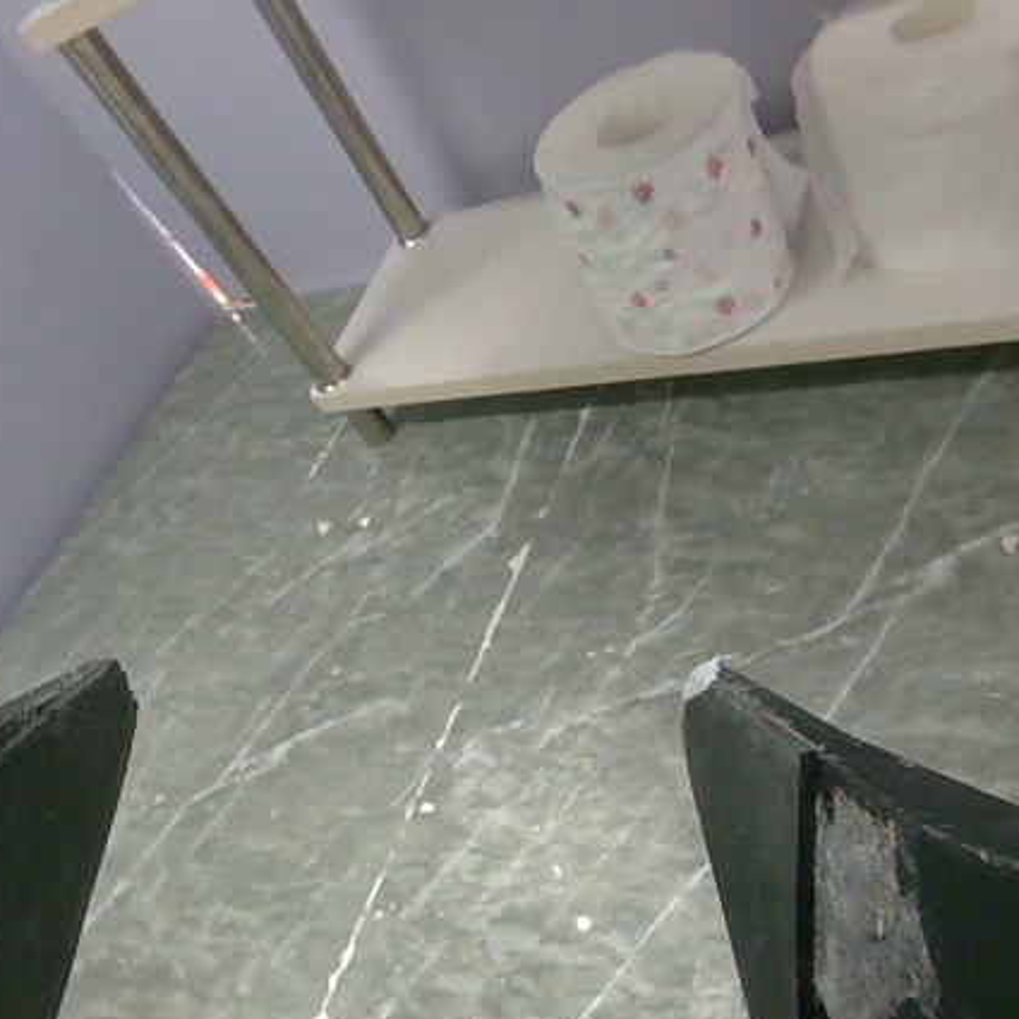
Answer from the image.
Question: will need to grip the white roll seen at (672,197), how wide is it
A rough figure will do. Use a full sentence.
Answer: The width across the white roll seen at (672,197) works out to 11 centimetres.

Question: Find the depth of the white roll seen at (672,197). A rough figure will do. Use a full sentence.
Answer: Relative to the camera, the white roll seen at (672,197) sits at a depth of 45 centimetres.

